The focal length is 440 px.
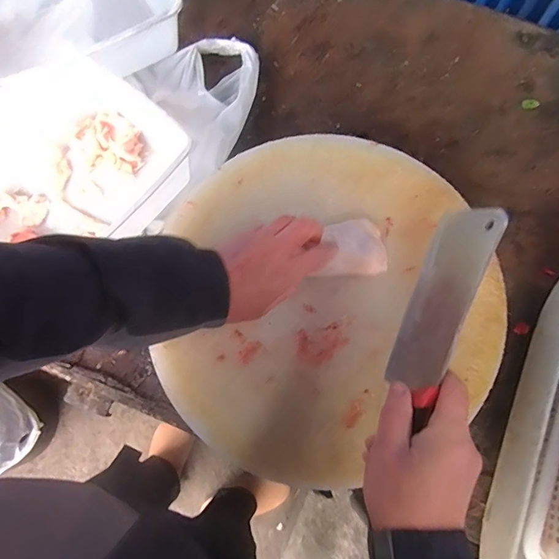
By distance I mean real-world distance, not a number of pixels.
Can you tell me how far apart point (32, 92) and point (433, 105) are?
596mm

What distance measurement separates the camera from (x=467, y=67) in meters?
0.718

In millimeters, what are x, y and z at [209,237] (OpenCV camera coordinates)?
(-87, -52, 546)

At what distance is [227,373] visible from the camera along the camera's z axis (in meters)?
0.497

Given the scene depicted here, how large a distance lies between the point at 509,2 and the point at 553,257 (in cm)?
109.2

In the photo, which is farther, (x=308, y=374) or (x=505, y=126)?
(x=505, y=126)

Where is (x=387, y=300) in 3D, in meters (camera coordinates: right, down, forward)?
(0.126, 0.025, 0.514)

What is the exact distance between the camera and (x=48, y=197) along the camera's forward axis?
2.146ft

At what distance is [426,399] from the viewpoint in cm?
35.6

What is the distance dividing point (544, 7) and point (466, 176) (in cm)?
102.9

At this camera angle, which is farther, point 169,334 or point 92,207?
point 92,207

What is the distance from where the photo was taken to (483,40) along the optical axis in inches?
28.85

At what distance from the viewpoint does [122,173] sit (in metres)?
0.657

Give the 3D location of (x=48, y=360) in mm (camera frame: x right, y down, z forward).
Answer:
(-180, 63, 342)

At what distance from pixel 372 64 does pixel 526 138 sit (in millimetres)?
274

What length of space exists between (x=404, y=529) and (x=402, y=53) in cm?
70.4

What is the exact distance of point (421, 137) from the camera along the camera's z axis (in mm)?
686

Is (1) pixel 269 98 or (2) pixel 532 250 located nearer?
(2) pixel 532 250

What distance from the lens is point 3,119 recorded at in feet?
2.011

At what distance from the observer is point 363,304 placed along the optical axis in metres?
0.518

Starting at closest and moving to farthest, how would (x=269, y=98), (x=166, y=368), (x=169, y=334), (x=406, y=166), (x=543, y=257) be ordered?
1. (x=169, y=334)
2. (x=166, y=368)
3. (x=406, y=166)
4. (x=543, y=257)
5. (x=269, y=98)

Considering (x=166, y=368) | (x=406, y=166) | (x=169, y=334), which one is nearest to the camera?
(x=169, y=334)

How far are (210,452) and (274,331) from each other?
3.323 feet
